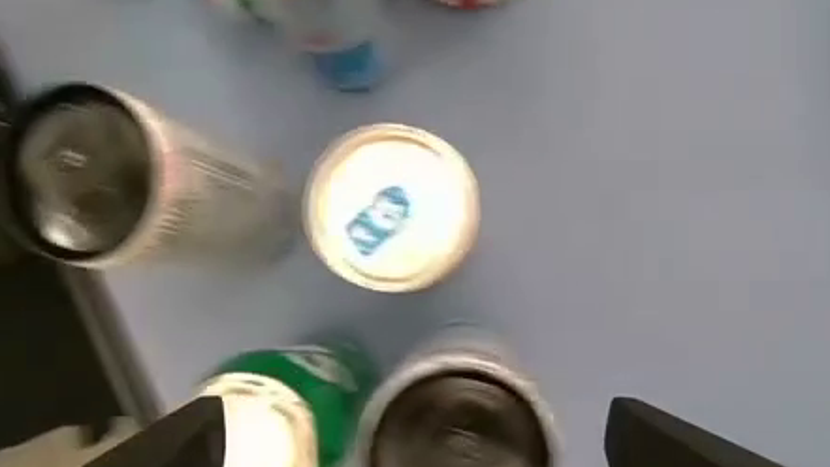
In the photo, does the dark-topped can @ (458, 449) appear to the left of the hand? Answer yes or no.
no
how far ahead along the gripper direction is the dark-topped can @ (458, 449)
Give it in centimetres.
5.3
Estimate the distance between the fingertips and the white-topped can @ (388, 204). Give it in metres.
0.100
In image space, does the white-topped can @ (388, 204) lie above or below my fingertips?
above
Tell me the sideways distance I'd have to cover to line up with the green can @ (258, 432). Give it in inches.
left: 1.8
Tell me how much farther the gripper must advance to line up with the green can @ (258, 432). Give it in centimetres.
8.8
